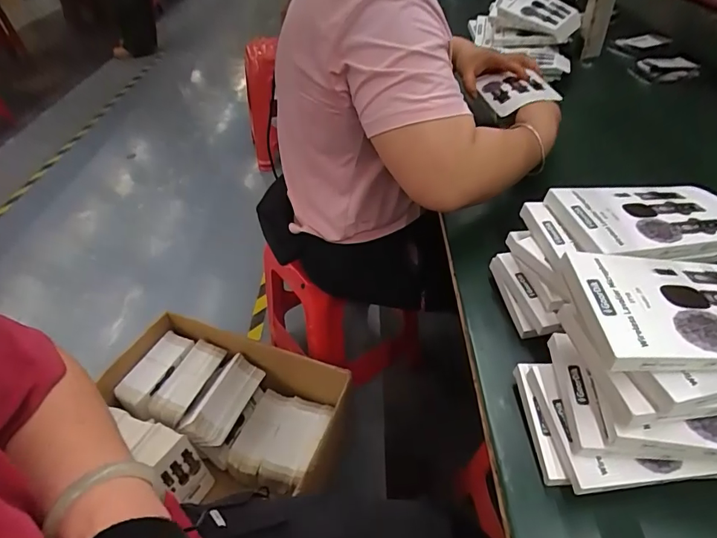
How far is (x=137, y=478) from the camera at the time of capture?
0.285 m

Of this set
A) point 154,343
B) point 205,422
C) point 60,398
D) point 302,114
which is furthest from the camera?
point 154,343

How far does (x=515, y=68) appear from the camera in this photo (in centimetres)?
79.6

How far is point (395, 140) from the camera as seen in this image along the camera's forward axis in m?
0.553

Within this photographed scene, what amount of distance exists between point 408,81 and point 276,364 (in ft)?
2.584

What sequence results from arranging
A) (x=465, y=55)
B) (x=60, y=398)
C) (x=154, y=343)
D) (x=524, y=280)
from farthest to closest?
(x=154, y=343) > (x=465, y=55) > (x=524, y=280) > (x=60, y=398)

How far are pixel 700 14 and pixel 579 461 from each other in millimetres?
1502

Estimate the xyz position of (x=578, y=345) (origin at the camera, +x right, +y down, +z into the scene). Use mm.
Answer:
(176, 61, 371)

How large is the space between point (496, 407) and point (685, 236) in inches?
8.98

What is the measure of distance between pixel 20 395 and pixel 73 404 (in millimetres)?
42

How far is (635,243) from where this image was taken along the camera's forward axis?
412mm

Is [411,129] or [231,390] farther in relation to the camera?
[231,390]

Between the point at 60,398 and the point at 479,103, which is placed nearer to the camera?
the point at 60,398

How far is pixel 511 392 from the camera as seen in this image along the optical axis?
440 millimetres

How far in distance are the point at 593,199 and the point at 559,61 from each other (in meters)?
0.627

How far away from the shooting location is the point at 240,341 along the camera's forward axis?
1.144 meters

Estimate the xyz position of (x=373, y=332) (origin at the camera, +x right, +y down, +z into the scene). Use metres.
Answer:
(0.044, 0.196, 1.405)

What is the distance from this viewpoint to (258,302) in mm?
1584

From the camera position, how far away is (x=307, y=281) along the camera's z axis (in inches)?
39.18

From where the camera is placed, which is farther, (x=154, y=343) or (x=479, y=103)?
(x=154, y=343)

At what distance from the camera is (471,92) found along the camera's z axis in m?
0.861

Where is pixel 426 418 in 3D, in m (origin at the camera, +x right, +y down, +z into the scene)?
(0.209, 0.466, 1.432)

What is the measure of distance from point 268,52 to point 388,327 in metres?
1.615
